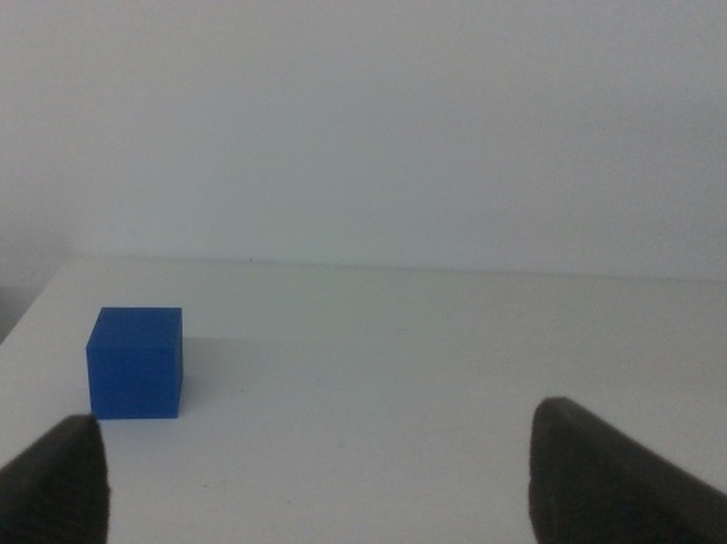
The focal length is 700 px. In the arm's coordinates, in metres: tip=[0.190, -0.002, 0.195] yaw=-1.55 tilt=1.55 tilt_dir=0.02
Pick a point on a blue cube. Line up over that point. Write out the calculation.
Blue cube: at (135, 342)
Where the gripper would land: below the image
Error right in the image ≈ -0.097 m
Error up in the image ≈ 0.273 m
Image right, in the arm's axes = (cos(yaw), sin(yaw)) = (cos(-1.55), sin(-1.55)) = (0.021, -1.000)
Image up, in the arm's axes = (-sin(yaw), cos(yaw)) = (1.000, 0.021)
Move = error right × image right + error up × image up = -0.097 × (0.021, -1.000) + 0.273 × (1.000, 0.021) = (0.271, 0.103) m
Goal = tip + move = (0.190, -0.002) + (0.271, 0.103) = (0.461, 0.101) m
Length of the move = √(0.271² + 0.103²) = 0.290 m
Lined up before the move (within 0.02 m)? 0.290 ≥ 0.02, so no
